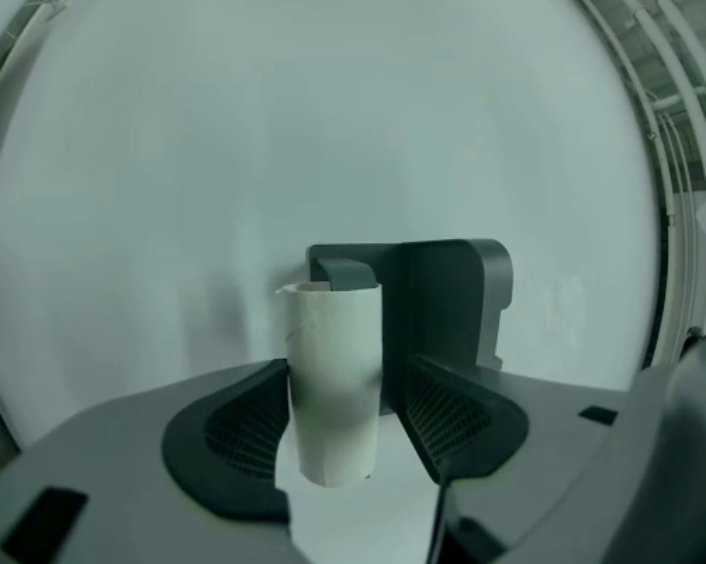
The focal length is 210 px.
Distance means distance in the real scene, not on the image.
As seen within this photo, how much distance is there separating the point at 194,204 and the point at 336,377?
0.154 meters

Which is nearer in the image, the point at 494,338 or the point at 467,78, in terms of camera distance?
the point at 494,338

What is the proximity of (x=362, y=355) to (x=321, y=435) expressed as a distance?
0.044 m

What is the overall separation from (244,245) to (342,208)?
0.258ft

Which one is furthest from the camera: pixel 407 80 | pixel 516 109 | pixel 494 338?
pixel 516 109

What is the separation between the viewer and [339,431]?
8.1cm

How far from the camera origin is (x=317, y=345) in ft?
0.245

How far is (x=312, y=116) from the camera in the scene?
13.7 centimetres

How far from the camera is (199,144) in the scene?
0.394ft

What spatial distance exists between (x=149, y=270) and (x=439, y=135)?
27.6cm

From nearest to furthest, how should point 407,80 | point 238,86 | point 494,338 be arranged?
point 494,338 → point 238,86 → point 407,80

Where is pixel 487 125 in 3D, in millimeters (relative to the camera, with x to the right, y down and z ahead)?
(149, -166, 174)

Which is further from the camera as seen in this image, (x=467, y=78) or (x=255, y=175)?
(x=467, y=78)

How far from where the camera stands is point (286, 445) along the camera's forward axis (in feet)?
0.577

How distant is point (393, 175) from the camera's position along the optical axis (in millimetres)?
159

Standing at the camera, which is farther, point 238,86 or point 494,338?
point 238,86

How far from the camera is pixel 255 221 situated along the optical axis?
0.142m

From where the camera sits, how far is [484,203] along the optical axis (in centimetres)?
18.5

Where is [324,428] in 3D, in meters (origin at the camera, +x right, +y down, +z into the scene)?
(-0.012, 0.062, 0.081)

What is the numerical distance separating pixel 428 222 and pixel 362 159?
0.077 meters

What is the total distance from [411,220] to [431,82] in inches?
5.90

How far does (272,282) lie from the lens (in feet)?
0.497

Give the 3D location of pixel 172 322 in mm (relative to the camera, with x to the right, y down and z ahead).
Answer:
(-143, 36, 138)
